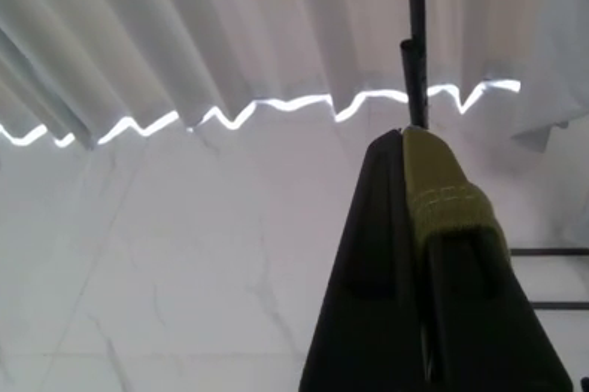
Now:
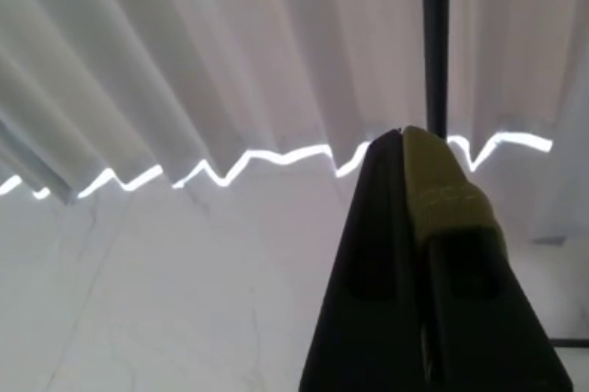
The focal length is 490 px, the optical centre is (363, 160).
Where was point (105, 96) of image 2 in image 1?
[126, 44]
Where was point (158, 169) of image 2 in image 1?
[174, 115]
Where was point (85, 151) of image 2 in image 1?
[107, 99]
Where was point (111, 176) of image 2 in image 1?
[129, 123]
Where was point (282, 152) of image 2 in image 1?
[287, 100]
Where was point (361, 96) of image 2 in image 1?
[359, 45]
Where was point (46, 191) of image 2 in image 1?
[71, 137]
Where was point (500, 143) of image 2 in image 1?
[486, 90]
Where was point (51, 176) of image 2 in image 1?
[75, 123]
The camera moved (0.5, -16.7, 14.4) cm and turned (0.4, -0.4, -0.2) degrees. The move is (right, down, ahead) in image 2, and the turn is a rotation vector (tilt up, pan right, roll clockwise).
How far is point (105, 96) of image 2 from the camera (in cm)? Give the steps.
Same point in image 1: (126, 44)
Lens distortion: small
Without the rotation = (126, 44) rotated by (-0.4, 0.4, 0.2) degrees = (131, 47)
Parallax in y = 47 - 96 = -49 px
Pixels from centre = 47 - 160 = -113 px
Depth = (focal length * move down - pixels from centre * move ahead) / parallax = (490 * (-16.7) - (-113) * 14.4) / (-49) = (-8183 - (-1627.2)) / (-49) = -6555.8 / (-49) = 133.8 cm
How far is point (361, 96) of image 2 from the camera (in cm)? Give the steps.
Same point in image 1: (359, 45)
Lens distortion: small
Without the rotation = (359, 45) rotated by (-0.4, 0.4, 0.2) degrees = (363, 49)
Parallax in y = 49 - 96 = -47 px
Pixels from centre = 49 - 160 = -111 px
Depth = (focal length * move down - pixels from centre * move ahead) / parallax = (490 * (-16.7) - (-111) * 14.4) / (-47) = (-8183 - (-1598.4)) / (-47) = -6584.6 / (-47) = 140.1 cm
